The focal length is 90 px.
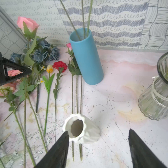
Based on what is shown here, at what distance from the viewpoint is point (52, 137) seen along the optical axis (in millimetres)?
391

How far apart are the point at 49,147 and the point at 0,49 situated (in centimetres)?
65.4

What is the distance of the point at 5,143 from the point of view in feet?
1.441

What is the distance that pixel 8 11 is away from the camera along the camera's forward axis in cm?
62.3

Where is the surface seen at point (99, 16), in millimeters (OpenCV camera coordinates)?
(74, -298, 431)

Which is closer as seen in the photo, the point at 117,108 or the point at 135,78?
the point at 117,108

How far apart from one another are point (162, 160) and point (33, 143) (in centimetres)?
44.9

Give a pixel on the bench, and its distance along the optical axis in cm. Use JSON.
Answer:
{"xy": [124, 94], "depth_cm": 37.6}

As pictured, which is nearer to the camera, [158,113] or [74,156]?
[158,113]

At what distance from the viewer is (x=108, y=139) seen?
0.322 m

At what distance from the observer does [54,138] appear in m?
0.386

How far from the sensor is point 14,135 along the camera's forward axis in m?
0.444

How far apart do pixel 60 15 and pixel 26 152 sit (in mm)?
594

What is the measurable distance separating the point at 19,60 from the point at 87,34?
486mm

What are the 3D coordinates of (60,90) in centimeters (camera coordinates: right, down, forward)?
(-11.1, 3.1, 48.3)

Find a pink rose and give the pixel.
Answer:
[27,25]

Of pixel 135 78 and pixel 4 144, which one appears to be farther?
pixel 4 144

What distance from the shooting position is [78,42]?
0.886 ft

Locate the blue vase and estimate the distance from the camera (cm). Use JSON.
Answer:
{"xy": [86, 58], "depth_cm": 31.3}

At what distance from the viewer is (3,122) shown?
1.618ft
